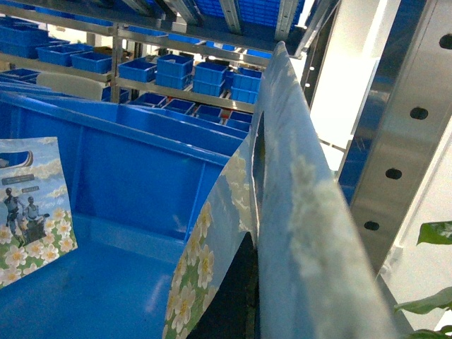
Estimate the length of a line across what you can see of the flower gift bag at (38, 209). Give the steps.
Real size ~ 14.8 cm
Opposite edges: (38, 138), (38, 268)
Size in the image = 268 - 138 = 130 px
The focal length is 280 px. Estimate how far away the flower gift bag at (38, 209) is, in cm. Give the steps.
Distance from the camera = focal length * real size / size in the image = 280 * 14.8 / 130 = 31.9 cm
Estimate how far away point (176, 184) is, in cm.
41.4
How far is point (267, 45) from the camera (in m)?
0.859
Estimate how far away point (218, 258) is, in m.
0.121
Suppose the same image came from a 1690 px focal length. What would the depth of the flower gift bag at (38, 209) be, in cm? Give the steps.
Distance from the camera = focal length * real size / size in the image = 1690 * 14.8 / 130 = 192.4 cm
